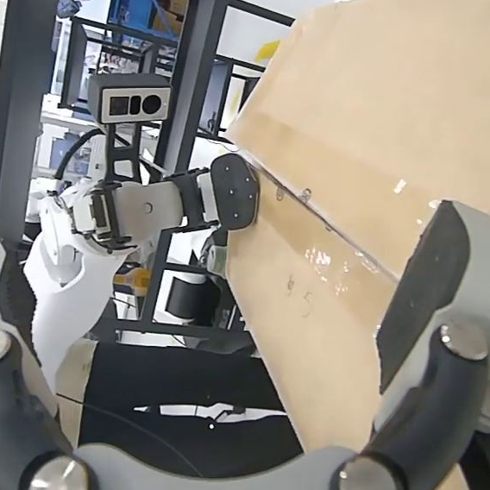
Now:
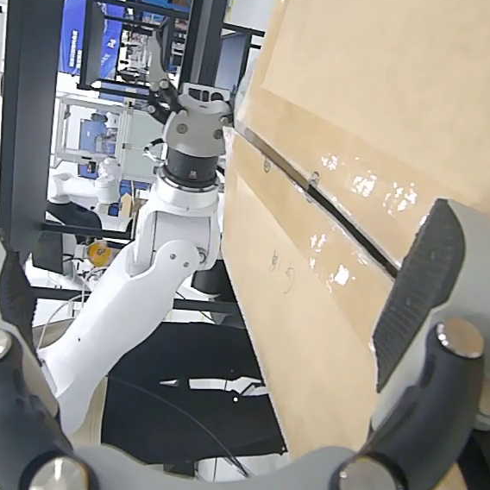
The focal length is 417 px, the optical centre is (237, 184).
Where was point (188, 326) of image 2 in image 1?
[159, 350]
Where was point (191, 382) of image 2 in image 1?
[161, 408]
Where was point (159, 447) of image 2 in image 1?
hidden
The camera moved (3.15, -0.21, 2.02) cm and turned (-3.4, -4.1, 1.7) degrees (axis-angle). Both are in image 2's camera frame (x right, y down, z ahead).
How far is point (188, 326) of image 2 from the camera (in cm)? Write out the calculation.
Same point in image 1: (159, 350)
Lens distortion: small
Without the rotation = (159, 350) rotated by (3.4, 4.1, -1.7) degrees = (195, 322)
Parallax in x = 195 - 188 = 7 px, too small to triangulate
Estimated depth: about 113.1 cm
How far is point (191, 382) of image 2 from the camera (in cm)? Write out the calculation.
Same point in image 1: (161, 408)
Lens distortion: small
Without the rotation = (161, 408) rotated by (3.4, 4.1, -1.7) degrees = (199, 377)
Parallax in x = 199 - 191 = 8 px, too small to triangulate
Estimated depth: about 108.4 cm
